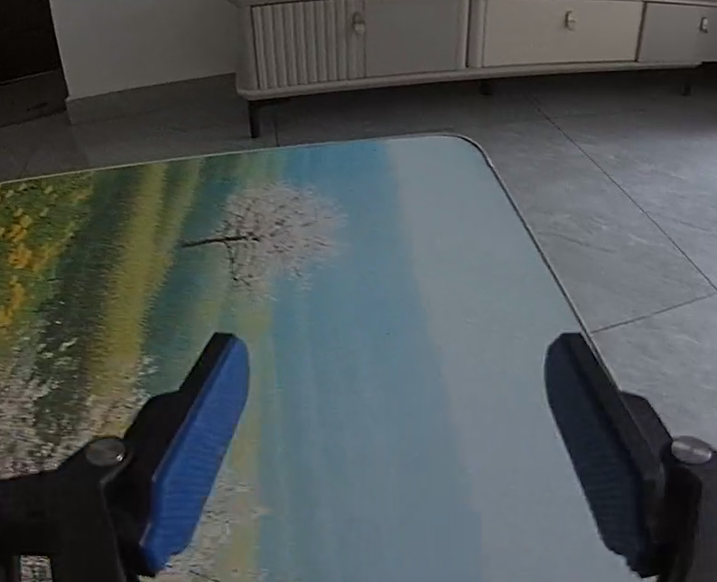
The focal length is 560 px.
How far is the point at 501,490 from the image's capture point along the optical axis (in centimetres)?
25.6

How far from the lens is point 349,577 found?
0.229 meters

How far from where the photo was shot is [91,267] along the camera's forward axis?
389mm

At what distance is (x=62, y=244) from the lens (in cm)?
40.9

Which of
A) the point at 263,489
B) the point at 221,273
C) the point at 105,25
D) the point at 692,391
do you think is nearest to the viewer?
the point at 263,489

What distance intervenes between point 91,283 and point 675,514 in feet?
1.288

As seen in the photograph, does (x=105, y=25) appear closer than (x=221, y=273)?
No

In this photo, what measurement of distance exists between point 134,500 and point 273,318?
27.4 centimetres

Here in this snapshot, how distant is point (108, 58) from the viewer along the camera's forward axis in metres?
1.518

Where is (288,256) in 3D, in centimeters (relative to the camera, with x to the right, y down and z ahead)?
(-5.0, -2.4, 39.2)

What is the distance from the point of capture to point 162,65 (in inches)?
61.60

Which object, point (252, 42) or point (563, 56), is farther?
point (563, 56)

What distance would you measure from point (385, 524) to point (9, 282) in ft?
1.083

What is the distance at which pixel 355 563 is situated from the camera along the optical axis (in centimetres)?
23.4

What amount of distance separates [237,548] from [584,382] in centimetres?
20.4

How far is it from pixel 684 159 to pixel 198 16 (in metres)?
1.506

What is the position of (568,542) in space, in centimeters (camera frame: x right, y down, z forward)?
(9.5, 12.3, 23.1)

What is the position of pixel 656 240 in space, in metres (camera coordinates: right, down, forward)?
(0.658, -0.093, 1.102)

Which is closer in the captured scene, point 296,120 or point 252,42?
point 252,42

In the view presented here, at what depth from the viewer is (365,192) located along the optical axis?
0.444 m

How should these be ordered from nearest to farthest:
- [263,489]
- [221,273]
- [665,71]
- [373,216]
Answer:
[263,489]
[221,273]
[373,216]
[665,71]

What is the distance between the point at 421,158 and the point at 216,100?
140.1cm

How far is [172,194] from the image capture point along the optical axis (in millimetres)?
455
